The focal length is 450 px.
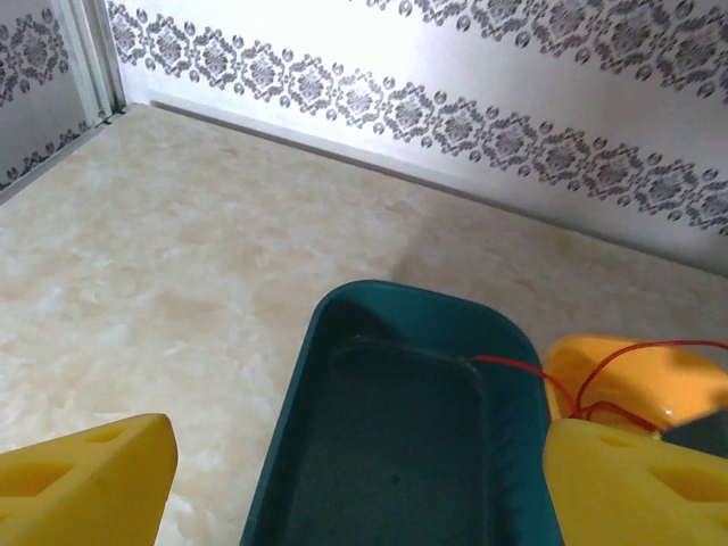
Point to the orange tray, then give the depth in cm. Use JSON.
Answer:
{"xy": [637, 375], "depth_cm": 36.0}

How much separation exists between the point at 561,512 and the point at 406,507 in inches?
9.11

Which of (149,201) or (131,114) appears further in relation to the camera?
(131,114)

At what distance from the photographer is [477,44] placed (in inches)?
17.54

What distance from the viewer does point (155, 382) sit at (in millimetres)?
328

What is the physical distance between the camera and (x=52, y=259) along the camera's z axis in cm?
38.6

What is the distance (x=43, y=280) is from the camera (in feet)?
1.219

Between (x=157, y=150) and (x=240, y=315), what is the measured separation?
0.256 metres

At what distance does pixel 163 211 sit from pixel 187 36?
225 millimetres

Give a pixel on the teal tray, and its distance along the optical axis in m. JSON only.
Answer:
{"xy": [341, 302], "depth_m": 0.333}

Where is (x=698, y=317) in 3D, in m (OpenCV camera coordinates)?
(0.359, 0.043, 0.464)

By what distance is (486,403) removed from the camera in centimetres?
35.1

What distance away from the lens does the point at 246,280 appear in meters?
0.405

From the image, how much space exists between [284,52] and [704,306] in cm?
53.9

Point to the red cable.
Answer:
(534,370)

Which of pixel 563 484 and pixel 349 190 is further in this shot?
pixel 349 190

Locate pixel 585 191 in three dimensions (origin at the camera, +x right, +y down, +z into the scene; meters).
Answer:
(0.268, -0.100, 0.521)

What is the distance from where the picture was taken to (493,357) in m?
0.344

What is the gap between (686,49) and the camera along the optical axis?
1.324 ft

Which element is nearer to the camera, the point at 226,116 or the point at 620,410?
the point at 620,410
